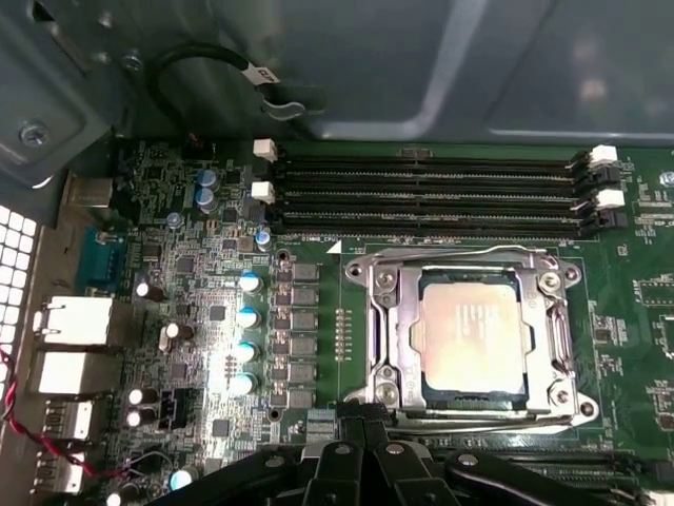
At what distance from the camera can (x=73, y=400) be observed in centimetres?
15.3

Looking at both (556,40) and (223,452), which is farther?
(223,452)

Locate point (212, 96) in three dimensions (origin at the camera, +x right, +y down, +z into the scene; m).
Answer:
(-0.051, -0.066, 0.170)

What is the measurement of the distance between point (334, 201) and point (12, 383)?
136 mm

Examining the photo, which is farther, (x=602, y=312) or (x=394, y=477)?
(x=602, y=312)

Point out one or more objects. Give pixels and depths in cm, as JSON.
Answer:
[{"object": "case wall", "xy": [421, 63], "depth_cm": 15.4}, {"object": "silvery cpu cover", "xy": [392, 327], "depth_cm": 17.1}, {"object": "green motherboard", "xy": [317, 411], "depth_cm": 16.8}]

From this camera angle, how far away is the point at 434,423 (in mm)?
165

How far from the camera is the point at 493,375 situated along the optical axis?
163 mm

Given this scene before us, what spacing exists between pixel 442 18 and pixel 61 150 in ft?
0.44

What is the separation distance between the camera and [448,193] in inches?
7.44

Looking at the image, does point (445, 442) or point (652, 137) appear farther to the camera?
point (652, 137)

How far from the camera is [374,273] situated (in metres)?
0.18

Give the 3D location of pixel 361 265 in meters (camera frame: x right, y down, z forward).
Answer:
(0.011, 0.003, 0.182)

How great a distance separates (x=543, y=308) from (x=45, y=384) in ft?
0.63

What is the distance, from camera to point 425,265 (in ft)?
0.59

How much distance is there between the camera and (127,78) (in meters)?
0.15

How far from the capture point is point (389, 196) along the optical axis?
0.618ft
